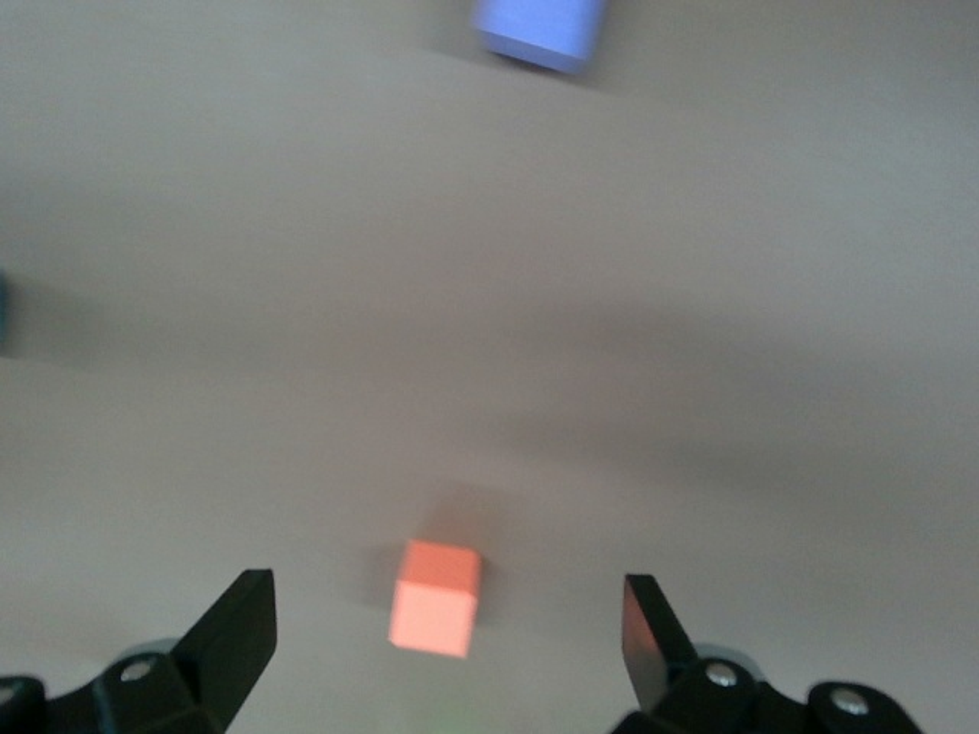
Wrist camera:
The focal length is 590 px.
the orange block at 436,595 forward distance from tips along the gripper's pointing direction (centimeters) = 29.7
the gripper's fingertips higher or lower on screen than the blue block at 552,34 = lower
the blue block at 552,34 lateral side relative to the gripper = right
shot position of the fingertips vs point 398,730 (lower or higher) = higher
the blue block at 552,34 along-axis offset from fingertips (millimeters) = 207
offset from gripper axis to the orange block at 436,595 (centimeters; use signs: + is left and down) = 3.2, 15.8
